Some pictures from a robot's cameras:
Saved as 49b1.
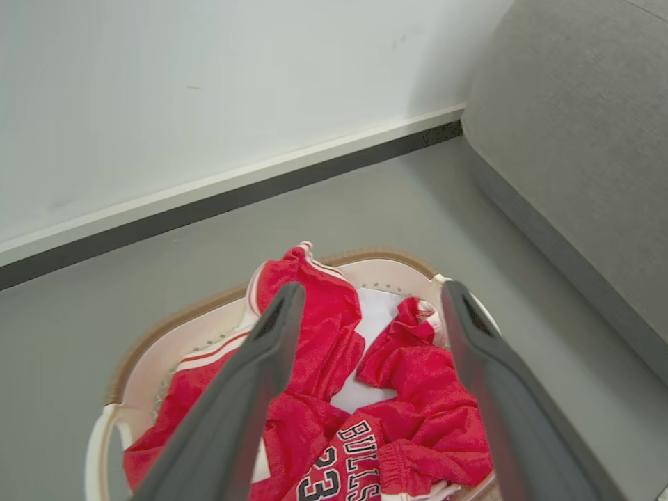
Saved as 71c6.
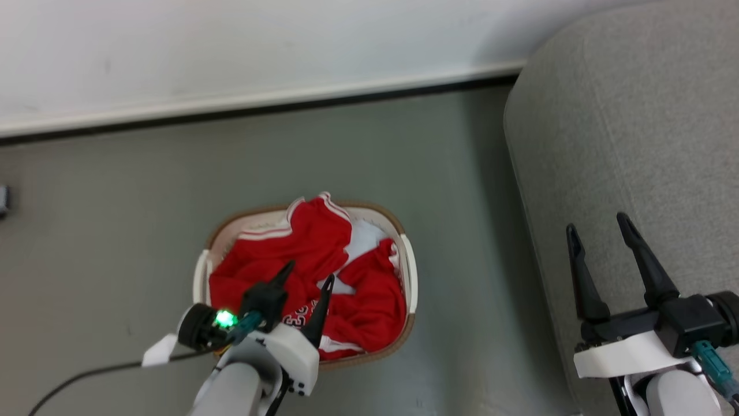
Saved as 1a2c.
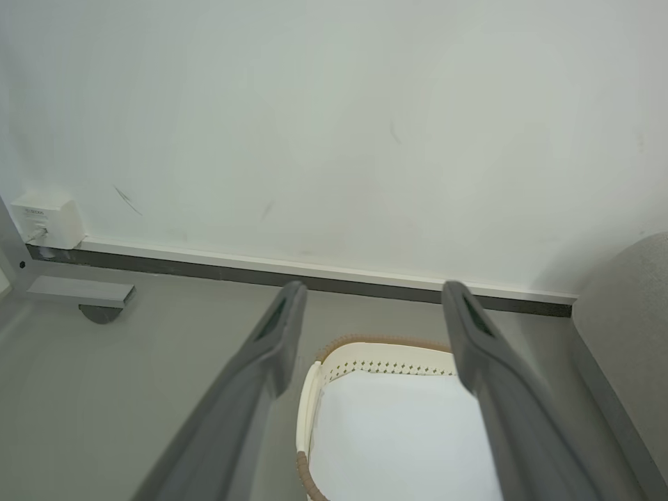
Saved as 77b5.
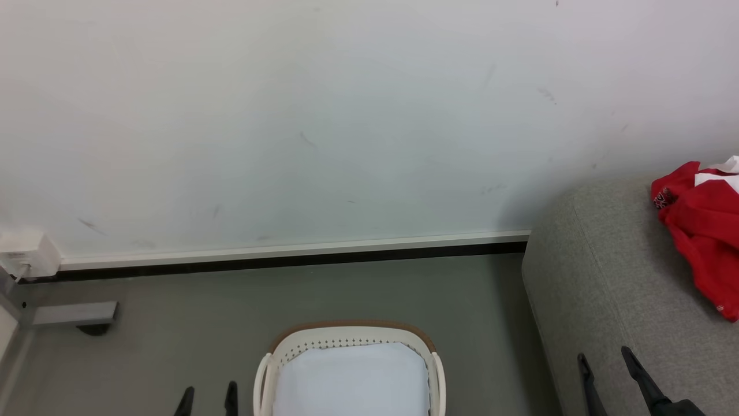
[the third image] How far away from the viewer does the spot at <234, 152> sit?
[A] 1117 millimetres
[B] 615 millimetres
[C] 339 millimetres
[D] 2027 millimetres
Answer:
[B]
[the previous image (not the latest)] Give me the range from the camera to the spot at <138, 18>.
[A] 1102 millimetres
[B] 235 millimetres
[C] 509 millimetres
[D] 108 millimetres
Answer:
[C]
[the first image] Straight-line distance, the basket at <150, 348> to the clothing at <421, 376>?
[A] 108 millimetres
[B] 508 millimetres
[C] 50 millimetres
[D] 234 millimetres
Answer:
[D]
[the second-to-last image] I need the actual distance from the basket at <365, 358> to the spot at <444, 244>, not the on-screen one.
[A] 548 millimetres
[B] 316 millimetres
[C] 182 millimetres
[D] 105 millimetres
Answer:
[B]
